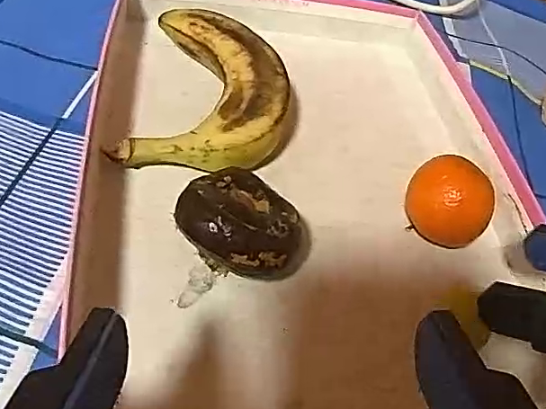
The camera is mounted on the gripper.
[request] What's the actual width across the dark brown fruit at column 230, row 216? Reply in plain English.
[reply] Looks like 45 mm.
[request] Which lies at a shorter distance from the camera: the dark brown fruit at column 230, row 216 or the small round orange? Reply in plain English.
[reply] Closer: the dark brown fruit
